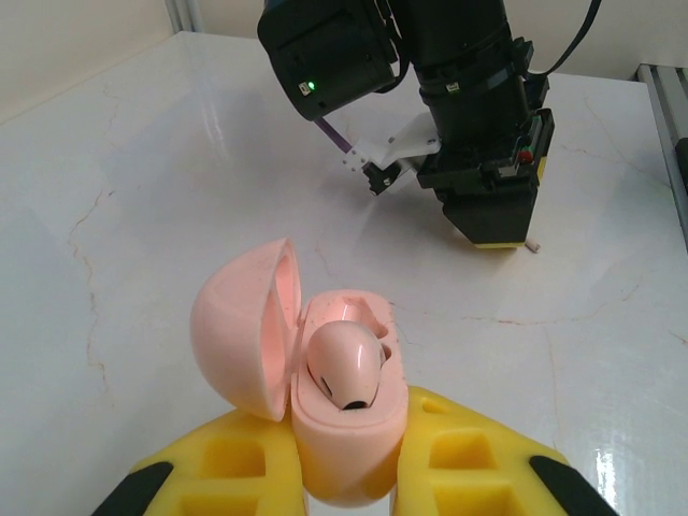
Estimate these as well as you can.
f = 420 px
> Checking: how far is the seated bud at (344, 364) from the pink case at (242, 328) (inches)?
0.7
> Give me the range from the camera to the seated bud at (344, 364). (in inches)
2.7
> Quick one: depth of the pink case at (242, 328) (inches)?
2.6
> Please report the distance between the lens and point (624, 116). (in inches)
18.2
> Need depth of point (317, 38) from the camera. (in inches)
8.9
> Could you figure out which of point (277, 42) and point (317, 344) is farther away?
point (277, 42)
